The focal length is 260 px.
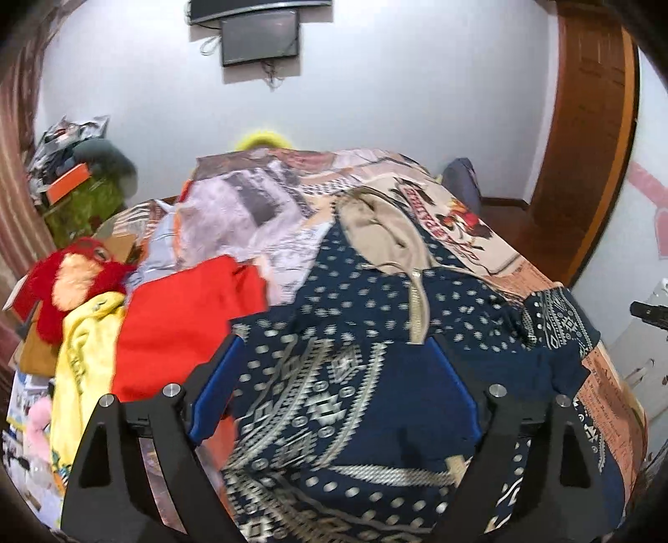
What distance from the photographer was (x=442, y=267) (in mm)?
338

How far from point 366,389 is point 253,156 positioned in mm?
634

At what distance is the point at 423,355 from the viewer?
0.866 ft

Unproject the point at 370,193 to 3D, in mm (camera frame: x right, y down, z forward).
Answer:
(73, -154, 502)

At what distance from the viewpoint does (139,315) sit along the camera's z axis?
0.290m

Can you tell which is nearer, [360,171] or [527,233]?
[360,171]

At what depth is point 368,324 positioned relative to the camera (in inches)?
11.58

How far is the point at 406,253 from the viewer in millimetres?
347

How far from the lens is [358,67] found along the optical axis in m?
1.044

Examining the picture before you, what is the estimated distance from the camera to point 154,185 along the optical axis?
125.4 centimetres

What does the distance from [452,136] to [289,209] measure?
4.475 ft

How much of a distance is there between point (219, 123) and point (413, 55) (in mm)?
1146

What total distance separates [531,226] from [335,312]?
2.012 metres

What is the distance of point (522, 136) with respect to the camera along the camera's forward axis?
4.439 feet

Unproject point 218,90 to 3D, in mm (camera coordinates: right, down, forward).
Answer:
(-617, -943, 1002)

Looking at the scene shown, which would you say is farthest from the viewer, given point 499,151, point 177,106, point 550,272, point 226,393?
point 499,151

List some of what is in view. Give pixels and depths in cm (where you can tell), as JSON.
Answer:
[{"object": "printed bed cover", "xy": [479, 233], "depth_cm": 53.9}, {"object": "screen", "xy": [259, 35]}, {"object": "red folded cloth", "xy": [180, 317], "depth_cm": 30.2}, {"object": "red plush toy", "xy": [70, 275]}, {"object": "yellow garment", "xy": [79, 355]}]
